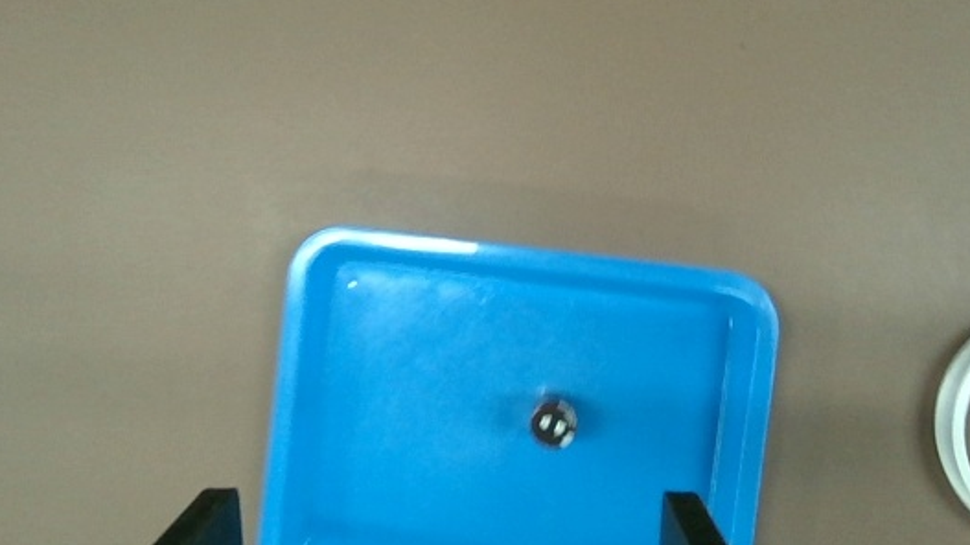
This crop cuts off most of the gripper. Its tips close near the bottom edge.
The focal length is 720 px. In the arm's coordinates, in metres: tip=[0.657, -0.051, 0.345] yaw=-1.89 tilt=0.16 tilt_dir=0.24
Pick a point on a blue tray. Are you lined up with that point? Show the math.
Blue tray: pixel (418, 501)
Spot straight below the gripper: (524, 369)
Gap right in the image ≈ -0.078 m
Gap up in the image ≈ -0.094 m
Image right, in the arm's axes = (cos(yaw), sin(yaw)) = (cos(-1.89), sin(-1.89)) = (-0.314, -0.949)
Image up, in the arm's axes = (-sin(yaw), cos(yaw)) = (0.949, -0.314)
Move = gap right × image right + gap up × image up = -0.078 × (-0.314, -0.949) + (-0.094) × (0.949, -0.314) = (-0.065, 0.104) m
Target = tip + move = (0.657, -0.051) + (-0.065, 0.104) = (0.592, 0.053) m
Length of the move = √((-0.065)² + 0.104²) = 0.123 m
Lined up (within 0.02 m)? 0.123 ≥ 0.02, so no
